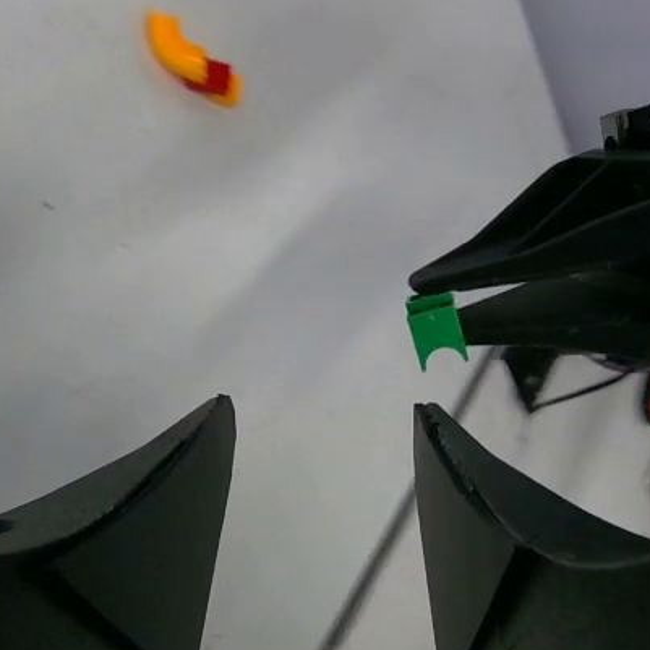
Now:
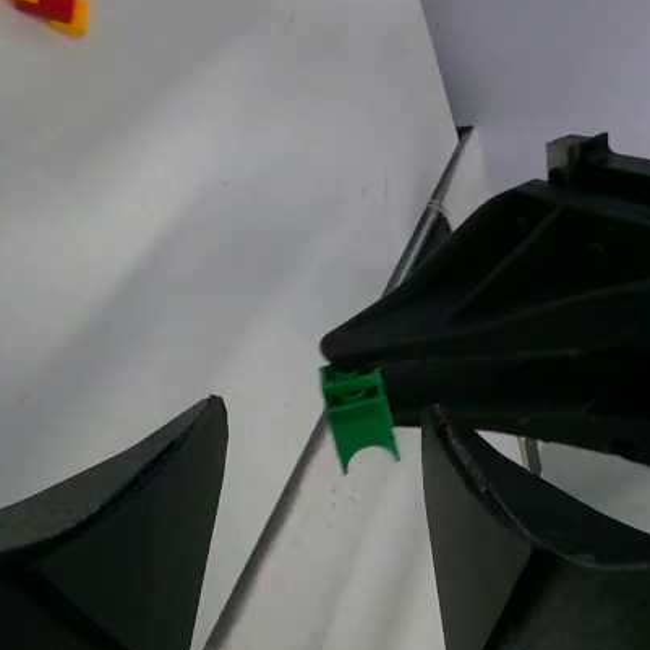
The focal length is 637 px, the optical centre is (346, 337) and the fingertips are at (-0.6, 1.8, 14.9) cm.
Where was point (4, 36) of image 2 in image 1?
[177, 110]
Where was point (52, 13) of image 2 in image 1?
[213, 89]
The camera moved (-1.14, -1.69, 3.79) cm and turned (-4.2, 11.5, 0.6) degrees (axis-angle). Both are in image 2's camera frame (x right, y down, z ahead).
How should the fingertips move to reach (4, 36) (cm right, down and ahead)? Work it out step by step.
In image 1: (177, 110)
Lens distortion: too large to triangulate
Depth by eye ≈ 27.9 cm
Right of the camera ≈ -15.2 cm
Down from the camera ≈ -13.4 cm
From the fingertips = (right, down, depth) − fingertips = (-15.2, -13.4, 27.9) − (-0.6, 1.8, 14.9) = (-14.6, -15.2, 13.0) cm
Would closing now pinch that exact spot? no
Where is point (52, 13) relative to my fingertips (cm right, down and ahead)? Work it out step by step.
In image 1: (213, 89)
Lens distortion: small
Corrected for the turn = (213, 89) rotated by (4.2, -11.5, -0.6) degrees = (61, 17)
Shift in x = 61 − 52 = 9 px, too small to triangulate
Depth by eye ≈ 28.7 cm
Right of the camera ≈ -13.4 cm
Down from the camera ≈ -14.8 cm
From the fingertips = (right, down, depth) − fingertips = (-13.4, -14.8, 28.7) − (-0.6, 1.8, 14.9) = (-12.8, -16.6, 13.8) cm
Would closing now pinch that exact spot? no
